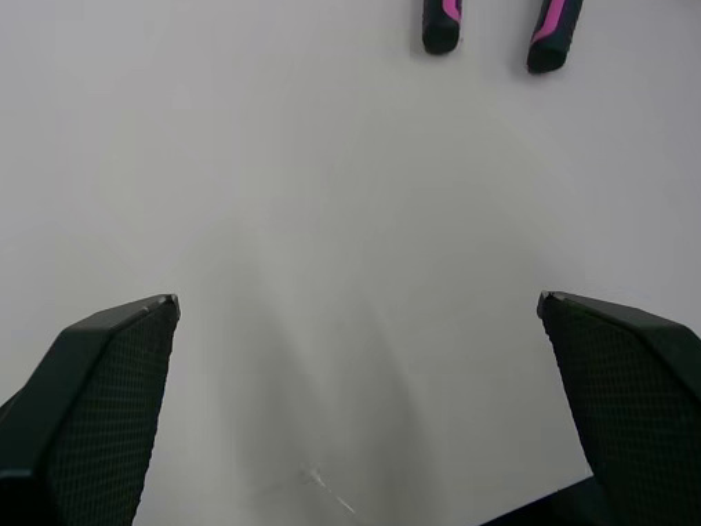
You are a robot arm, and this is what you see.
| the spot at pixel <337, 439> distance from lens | 15 centimetres |
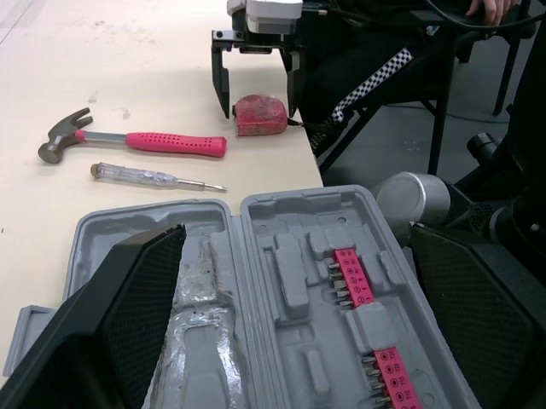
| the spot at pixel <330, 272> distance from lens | 26 centimetres |
